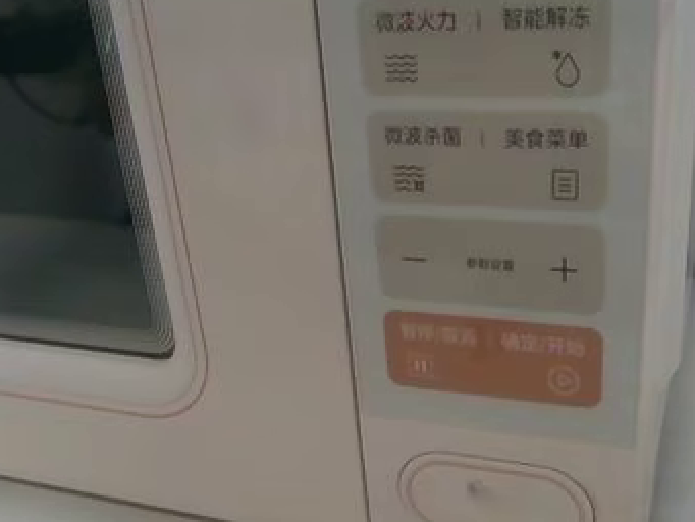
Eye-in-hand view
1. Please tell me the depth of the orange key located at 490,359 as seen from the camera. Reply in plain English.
I'd say 203 mm.
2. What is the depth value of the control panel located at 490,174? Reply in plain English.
Its depth is about 185 mm.
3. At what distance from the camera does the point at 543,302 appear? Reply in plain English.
It's 191 mm away.
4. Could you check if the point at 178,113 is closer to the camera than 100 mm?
No
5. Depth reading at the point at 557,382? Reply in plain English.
Approximately 197 mm.
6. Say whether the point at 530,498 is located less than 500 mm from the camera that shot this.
Yes
